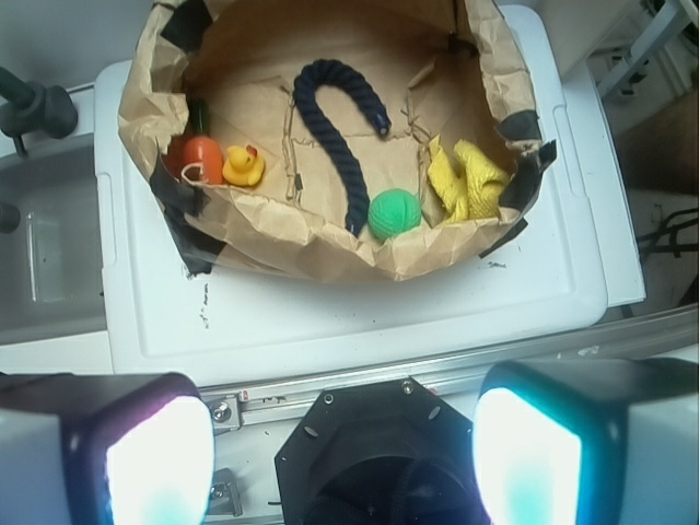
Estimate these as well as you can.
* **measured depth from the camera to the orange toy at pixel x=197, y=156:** 11.0in
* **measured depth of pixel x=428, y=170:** 11.5in
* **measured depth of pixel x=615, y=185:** 12.0in
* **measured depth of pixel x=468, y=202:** 10.3in
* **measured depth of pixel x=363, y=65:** 12.2in
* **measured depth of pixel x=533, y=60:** 12.3in
